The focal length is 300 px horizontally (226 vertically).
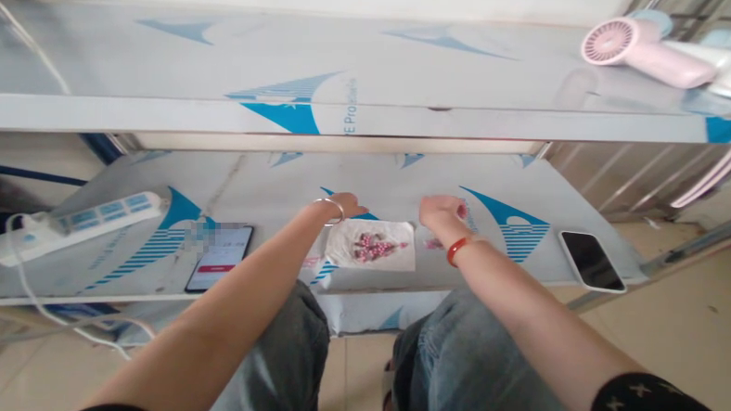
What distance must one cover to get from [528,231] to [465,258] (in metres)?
0.368

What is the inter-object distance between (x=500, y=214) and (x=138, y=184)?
0.844 meters

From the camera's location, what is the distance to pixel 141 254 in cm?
58.8

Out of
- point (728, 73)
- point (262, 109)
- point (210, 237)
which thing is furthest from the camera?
point (210, 237)

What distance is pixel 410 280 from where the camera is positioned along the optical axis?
1.867 ft

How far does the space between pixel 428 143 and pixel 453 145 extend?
76 mm

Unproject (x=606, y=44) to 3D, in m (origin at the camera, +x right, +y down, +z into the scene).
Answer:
(0.271, -0.237, 0.282)

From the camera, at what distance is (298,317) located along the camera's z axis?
35.4cm

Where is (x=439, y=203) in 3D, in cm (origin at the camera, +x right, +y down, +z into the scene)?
(12.4, -0.7, 49.5)

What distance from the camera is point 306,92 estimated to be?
200 mm

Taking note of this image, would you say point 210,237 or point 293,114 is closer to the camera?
point 293,114

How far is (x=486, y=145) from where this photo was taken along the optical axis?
2.900 feet

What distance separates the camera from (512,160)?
0.844 metres

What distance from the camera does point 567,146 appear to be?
2.827 ft

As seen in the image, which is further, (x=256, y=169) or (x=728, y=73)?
(x=256, y=169)

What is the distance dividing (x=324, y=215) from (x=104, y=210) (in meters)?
0.502

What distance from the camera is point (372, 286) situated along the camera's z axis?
1.845ft

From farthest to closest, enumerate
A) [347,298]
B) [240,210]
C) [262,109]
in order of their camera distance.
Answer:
[347,298]
[240,210]
[262,109]

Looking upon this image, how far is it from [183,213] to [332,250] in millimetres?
336

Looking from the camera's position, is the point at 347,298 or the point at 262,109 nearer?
the point at 262,109

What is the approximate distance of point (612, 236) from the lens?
25.00 inches

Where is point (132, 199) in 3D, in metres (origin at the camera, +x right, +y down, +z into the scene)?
(-0.485, -0.021, 0.651)

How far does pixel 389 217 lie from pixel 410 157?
0.280 meters
